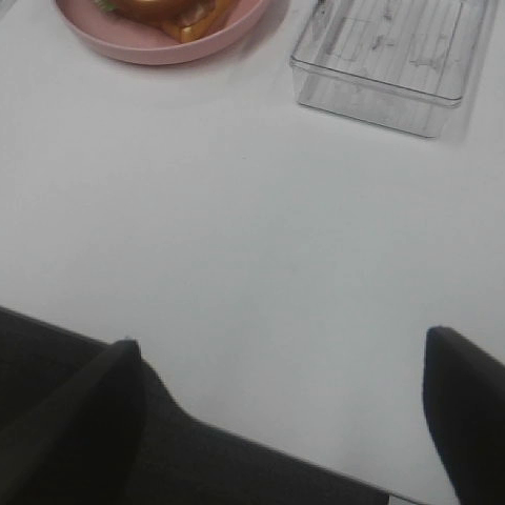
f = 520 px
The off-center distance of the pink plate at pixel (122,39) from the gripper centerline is 12.5 cm to the left.
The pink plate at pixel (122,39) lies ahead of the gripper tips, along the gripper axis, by 39.1 cm.
